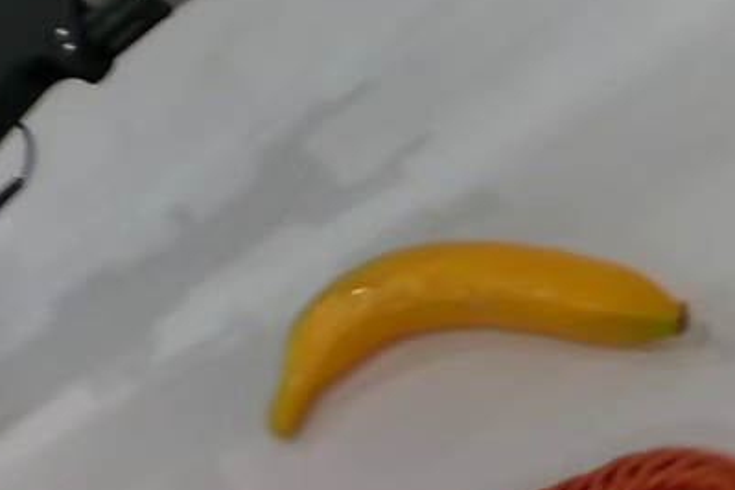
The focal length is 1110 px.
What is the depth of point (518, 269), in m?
0.48
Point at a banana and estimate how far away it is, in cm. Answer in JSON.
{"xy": [470, 299], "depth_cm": 49.0}
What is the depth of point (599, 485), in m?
0.34
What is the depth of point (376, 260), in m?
0.51
